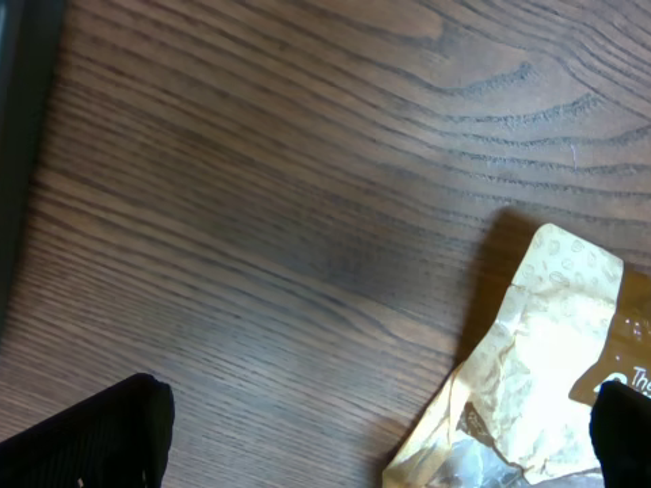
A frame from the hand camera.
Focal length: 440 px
**Question:** The brown snack bag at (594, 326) — depth? Report lengths in cm. Digits only.
**Answer:** 17.2

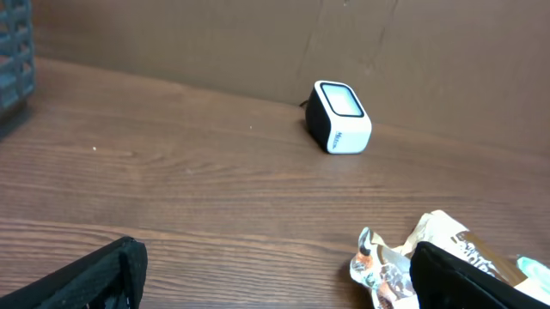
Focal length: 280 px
**Question:** The basket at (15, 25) — depth? Report lengths in cm. Digits only.
**Answer:** 29.4

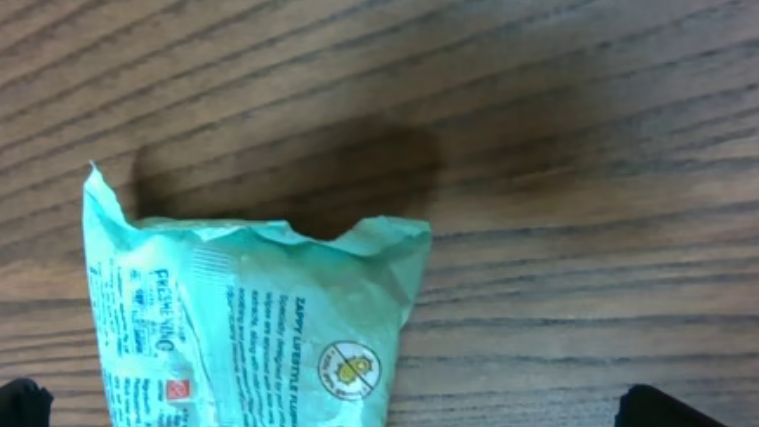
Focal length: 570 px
**Question:** The mint-green packet — depth? Report lengths in cm. Digits only.
**Answer:** 11.7

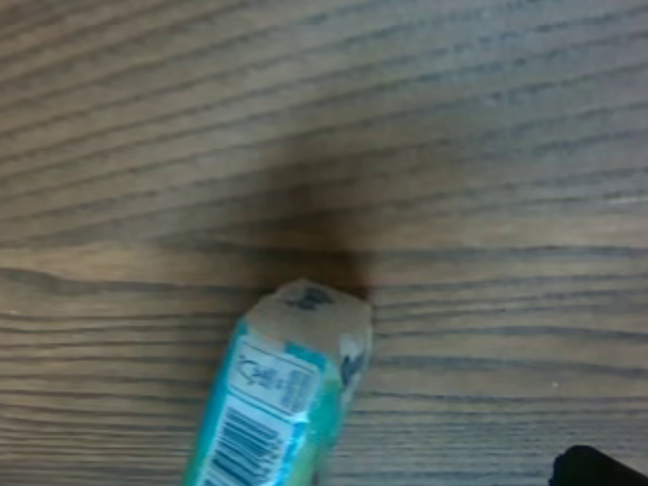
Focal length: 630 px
**Question:** The small teal packet — depth? Report lengths in cm. Digits only.
**Answer:** 12.6

